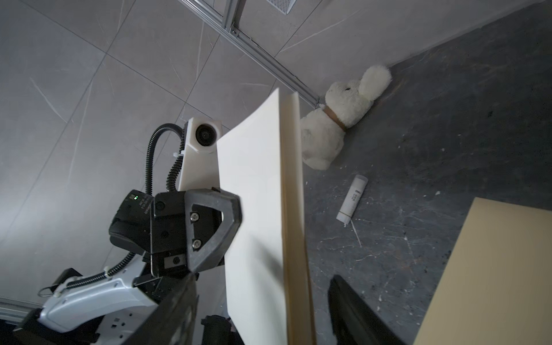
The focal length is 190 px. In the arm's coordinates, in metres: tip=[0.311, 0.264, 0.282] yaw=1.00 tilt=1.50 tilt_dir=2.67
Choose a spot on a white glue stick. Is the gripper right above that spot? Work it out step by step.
White glue stick: at (352, 199)
Spot straight below the gripper: (267, 285)
Gap right in the image: about -0.027 m (as if seen from straight overhead; perspective puts the point's pixel right of the landing spot)
Gap up in the image: about 0.244 m
Image right, in the arm's axes = (cos(yaw), sin(yaw)) = (cos(1.00), sin(1.00)) = (0.540, 0.841)
Image up, in the arm's axes = (-sin(yaw), cos(yaw)) = (-0.841, 0.540)
Move = gap right * image right + gap up * image up = -0.027 * (0.540, 0.841) + 0.244 * (-0.841, 0.540) = (-0.220, 0.109) m
Target = tip + move = (0.311, 0.264) + (-0.220, 0.109) = (0.091, 0.373) m
Distance to move = sqrt((-0.220)^2 + 0.109^2) = 0.246 m
Lined up (within 0.02 m)? 0.246 >= 0.02, so no
